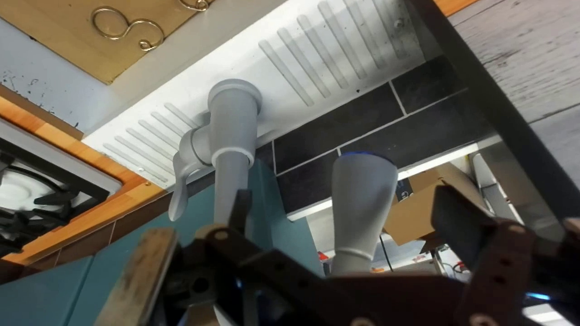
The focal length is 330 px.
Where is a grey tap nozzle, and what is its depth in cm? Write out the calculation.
Pixel: (363, 203)
Endpoints: (333, 213), (388, 214)
Span in pixels = √((388 - 333)² + (214 - 213)²) = 55 px
Actual span ≈ 3.1 cm
Distance = focal length × actual span / span in pixels = 330 × 3.1 / 55 = 18.6 cm
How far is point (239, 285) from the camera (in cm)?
9.6
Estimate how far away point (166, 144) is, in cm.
36.9
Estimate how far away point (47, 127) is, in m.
0.339
